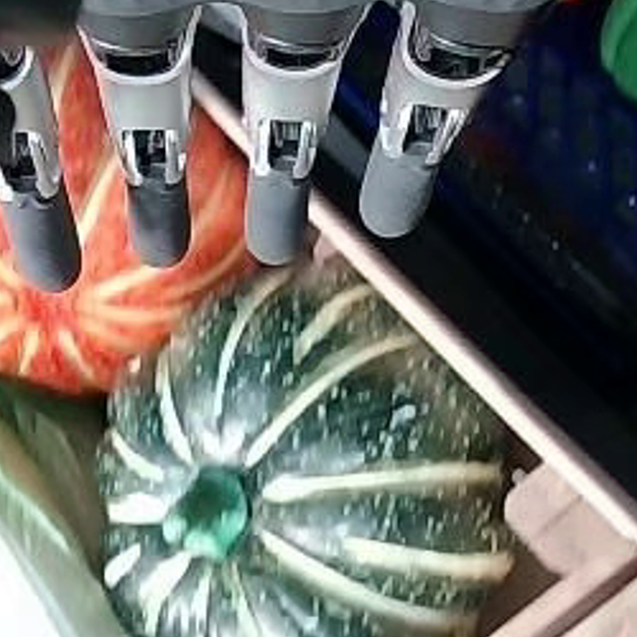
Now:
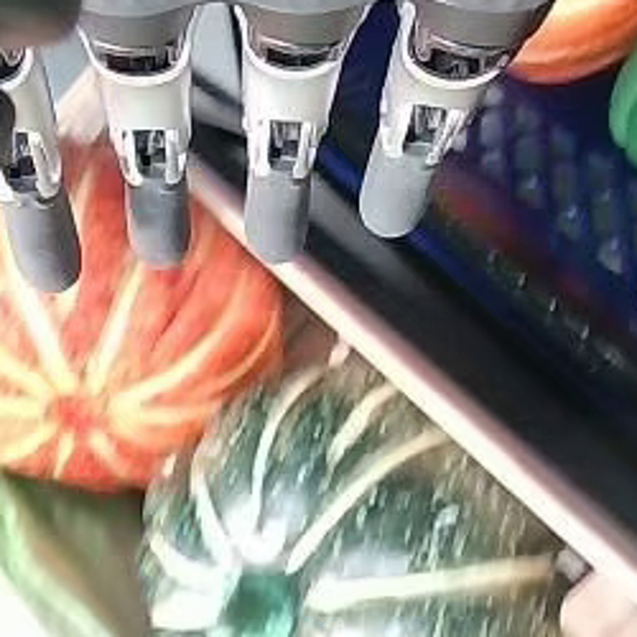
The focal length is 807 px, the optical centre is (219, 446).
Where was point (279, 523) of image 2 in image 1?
[239, 422]
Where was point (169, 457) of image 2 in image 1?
[135, 358]
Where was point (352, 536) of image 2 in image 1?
[312, 428]
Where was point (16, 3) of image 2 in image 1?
on the gripper
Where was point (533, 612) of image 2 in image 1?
[479, 510]
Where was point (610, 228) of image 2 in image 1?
[589, 151]
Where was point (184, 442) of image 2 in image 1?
[151, 344]
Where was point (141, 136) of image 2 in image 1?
on the gripper
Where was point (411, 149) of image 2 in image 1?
on the gripper
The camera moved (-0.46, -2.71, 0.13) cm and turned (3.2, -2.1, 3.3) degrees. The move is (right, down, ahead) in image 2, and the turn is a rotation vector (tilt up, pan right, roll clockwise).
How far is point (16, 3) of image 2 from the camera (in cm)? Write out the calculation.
In image 1: it moves with the camera, so can't triangulate
Depth by eye ≈ 5.8 cm
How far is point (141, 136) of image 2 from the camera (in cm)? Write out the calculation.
In image 1: it moves with the camera, so can't triangulate
Depth by eye ≈ 15.4 cm
